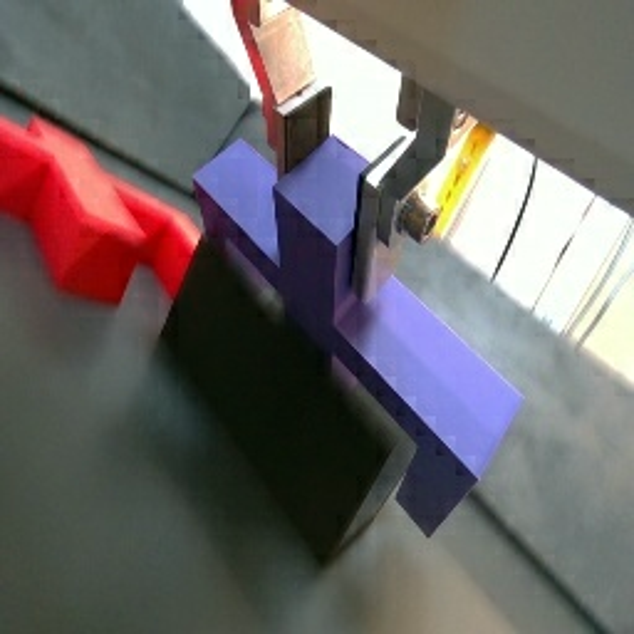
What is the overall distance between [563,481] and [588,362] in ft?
0.388

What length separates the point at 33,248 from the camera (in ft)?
0.615

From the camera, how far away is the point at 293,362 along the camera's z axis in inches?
6.43

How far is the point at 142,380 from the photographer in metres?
0.166

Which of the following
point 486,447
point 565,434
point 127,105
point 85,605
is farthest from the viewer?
point 127,105

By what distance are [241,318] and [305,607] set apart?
0.093 m

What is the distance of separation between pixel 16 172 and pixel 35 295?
0.063 meters

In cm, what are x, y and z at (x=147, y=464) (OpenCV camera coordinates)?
(-5.6, 3.7, 13.3)

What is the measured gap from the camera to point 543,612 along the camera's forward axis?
252mm

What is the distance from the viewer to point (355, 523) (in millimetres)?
158

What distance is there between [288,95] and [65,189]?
0.124 metres

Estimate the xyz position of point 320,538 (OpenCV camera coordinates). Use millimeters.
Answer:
(4, 64, 151)

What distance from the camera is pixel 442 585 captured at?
19.7cm

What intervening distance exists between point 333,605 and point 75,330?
0.132 m

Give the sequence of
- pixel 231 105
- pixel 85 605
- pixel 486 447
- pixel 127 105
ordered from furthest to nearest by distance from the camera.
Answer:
pixel 231 105
pixel 127 105
pixel 486 447
pixel 85 605

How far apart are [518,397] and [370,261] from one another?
0.065 meters

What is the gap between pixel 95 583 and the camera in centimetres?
9.4

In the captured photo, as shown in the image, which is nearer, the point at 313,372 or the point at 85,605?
the point at 85,605

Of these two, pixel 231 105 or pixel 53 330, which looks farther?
pixel 231 105

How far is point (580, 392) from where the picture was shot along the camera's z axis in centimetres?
38.6

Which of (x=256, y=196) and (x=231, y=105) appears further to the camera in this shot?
(x=231, y=105)

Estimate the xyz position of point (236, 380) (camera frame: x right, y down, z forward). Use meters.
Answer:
(-0.033, 0.021, 0.177)

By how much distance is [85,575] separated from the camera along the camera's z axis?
9.4cm
